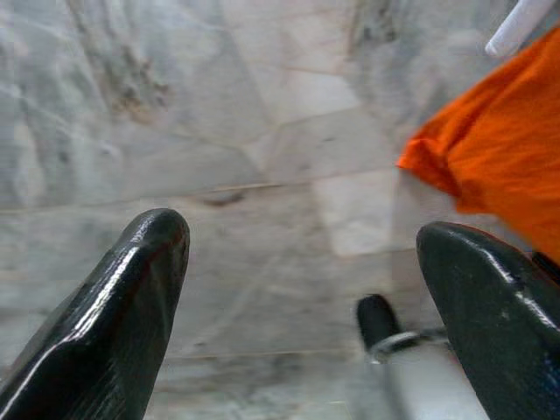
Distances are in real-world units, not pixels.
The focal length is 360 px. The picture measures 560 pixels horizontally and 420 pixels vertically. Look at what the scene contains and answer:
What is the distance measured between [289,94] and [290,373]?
533 mm

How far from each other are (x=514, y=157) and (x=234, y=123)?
0.48 metres

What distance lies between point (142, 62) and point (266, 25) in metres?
0.27

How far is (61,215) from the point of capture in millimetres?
762

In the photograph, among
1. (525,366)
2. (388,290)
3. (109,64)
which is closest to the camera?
(525,366)

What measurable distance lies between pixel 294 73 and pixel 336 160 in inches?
7.76

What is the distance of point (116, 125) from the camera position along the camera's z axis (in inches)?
29.14

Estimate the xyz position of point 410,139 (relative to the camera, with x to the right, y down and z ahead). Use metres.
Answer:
(0.243, -0.130, 0.661)

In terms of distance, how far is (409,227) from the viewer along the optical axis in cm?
65.0

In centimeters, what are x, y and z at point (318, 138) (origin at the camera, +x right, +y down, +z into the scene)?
(7.1, -13.5, 68.5)

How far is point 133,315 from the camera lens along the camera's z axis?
0.211 ft

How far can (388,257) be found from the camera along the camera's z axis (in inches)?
25.57

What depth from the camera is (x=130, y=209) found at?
72.4 centimetres

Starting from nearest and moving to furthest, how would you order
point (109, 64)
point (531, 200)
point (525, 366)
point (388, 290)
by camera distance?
point (525, 366) → point (531, 200) → point (388, 290) → point (109, 64)

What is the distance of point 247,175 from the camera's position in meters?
0.69

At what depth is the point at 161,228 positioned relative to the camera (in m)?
0.08

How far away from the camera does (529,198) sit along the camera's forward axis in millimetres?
480

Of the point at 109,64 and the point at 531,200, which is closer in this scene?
the point at 531,200

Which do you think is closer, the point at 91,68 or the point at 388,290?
the point at 388,290

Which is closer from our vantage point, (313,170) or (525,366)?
(525,366)

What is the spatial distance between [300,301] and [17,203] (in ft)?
2.16

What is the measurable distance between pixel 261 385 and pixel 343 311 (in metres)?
0.21

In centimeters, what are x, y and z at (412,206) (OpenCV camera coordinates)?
(24.3, -0.5, 65.4)
